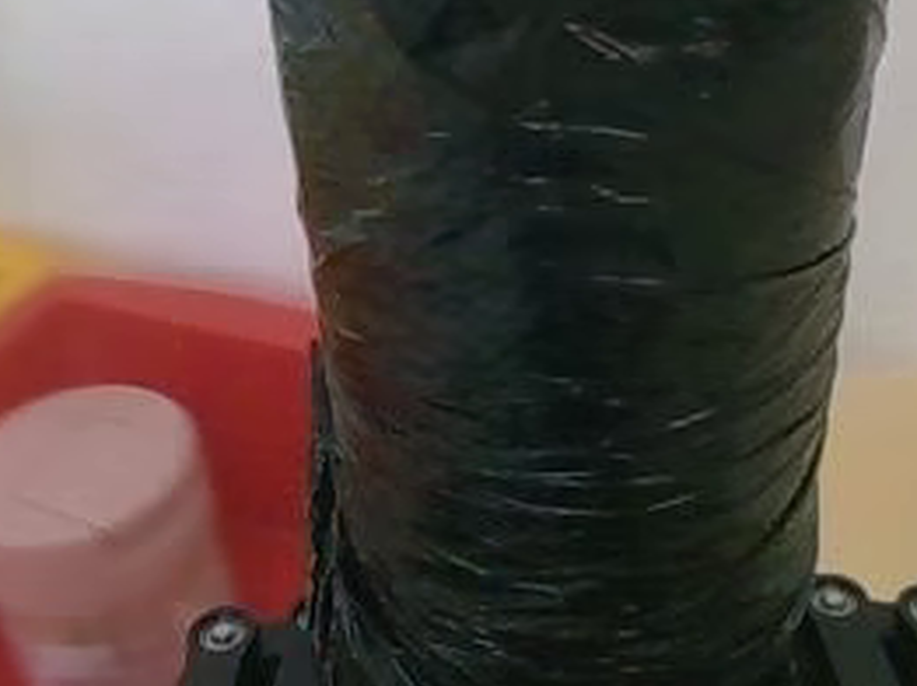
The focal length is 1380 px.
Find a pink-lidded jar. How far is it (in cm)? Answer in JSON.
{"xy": [82, 491], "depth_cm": 26.9}
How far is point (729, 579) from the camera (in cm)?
11.7
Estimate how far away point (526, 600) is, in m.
0.115
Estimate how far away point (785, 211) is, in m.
0.097
